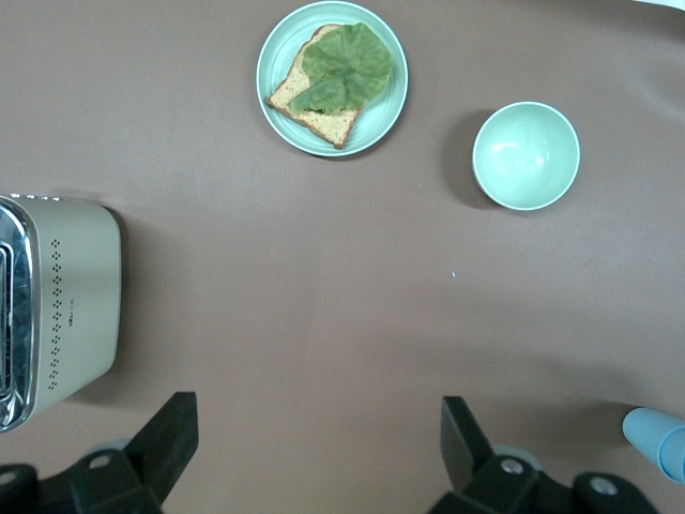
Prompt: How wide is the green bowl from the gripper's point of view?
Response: Around 13.3 centimeters.

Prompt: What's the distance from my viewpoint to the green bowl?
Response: Around 55.8 centimeters.

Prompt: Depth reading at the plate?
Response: Around 55.8 centimeters.

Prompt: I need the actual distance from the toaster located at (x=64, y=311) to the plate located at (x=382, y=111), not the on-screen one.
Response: Around 45.9 centimeters.

